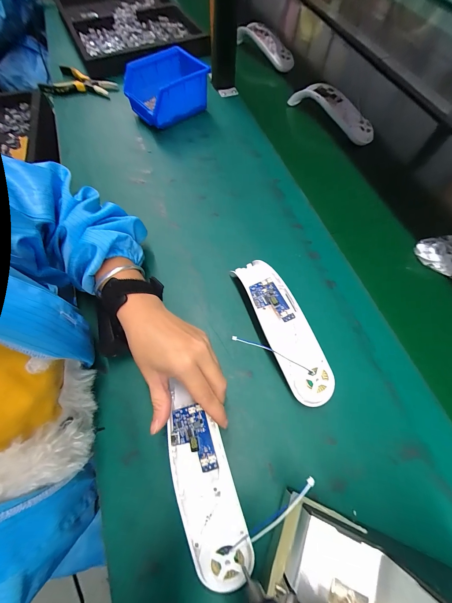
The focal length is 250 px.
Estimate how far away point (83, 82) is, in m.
0.513
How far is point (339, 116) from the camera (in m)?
0.498
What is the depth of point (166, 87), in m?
0.452
